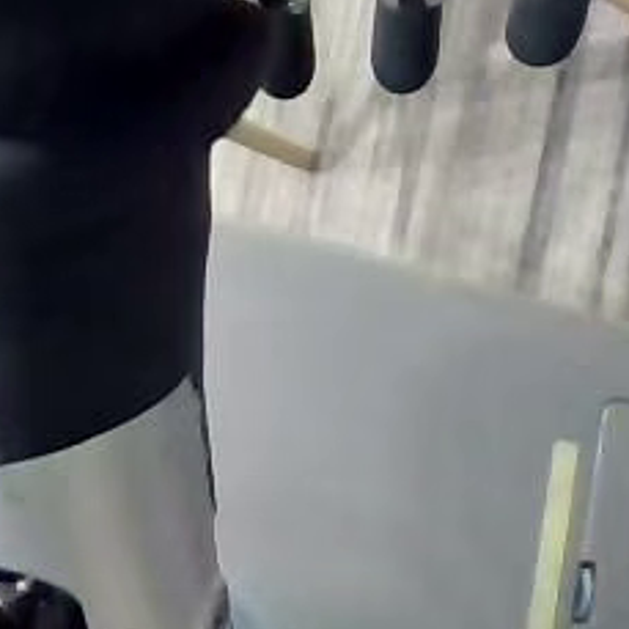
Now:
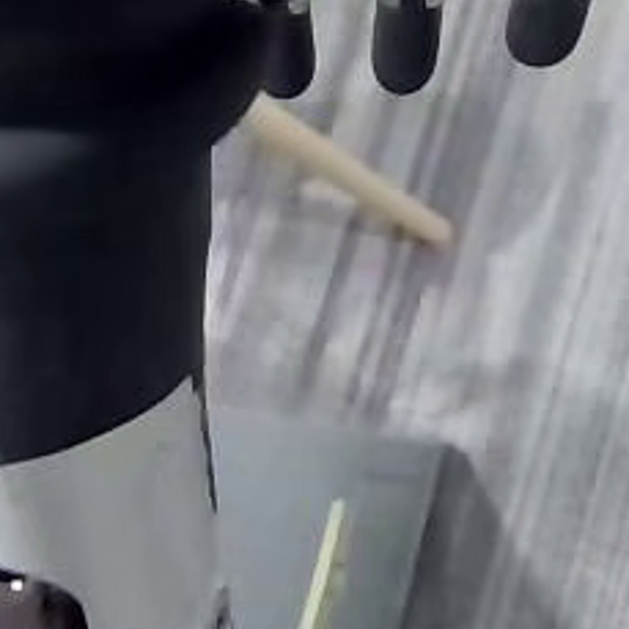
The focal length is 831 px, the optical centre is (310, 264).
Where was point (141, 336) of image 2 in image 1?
on the gripper
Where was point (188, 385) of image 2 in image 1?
on the gripper
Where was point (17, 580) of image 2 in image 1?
on the gripper
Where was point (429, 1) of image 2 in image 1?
on the gripper
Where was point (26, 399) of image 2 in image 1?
on the gripper
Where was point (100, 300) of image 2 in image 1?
on the gripper
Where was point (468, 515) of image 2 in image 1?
out of view
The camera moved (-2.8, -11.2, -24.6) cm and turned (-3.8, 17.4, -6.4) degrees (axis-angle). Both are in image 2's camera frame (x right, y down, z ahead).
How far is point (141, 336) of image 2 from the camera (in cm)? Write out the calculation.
In image 1: it moves with the camera, so can't triangulate
Depth ≈ 6.3 cm
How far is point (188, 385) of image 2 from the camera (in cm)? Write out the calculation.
In image 1: it moves with the camera, so can't triangulate
Depth ≈ 7.0 cm
